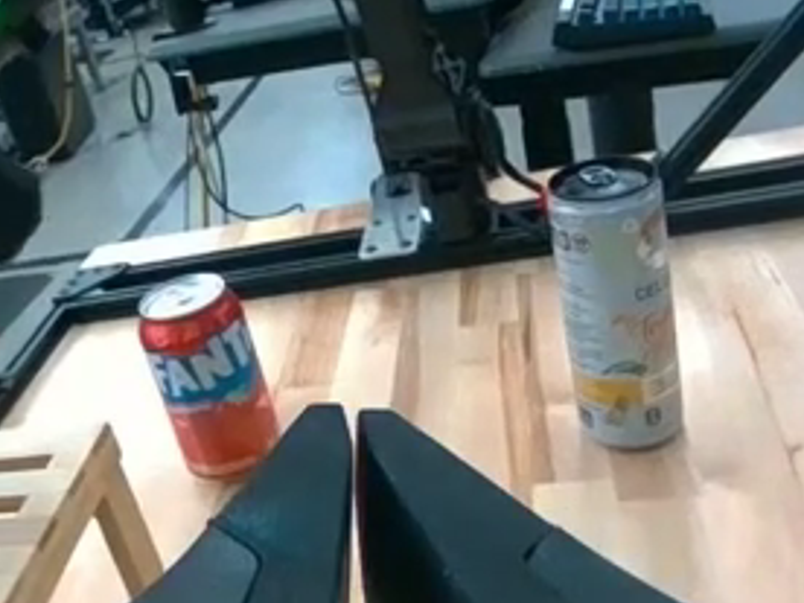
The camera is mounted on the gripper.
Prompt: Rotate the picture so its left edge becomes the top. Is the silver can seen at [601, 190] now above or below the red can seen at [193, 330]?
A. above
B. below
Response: B

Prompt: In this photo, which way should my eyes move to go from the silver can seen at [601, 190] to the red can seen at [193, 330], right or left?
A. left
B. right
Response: A

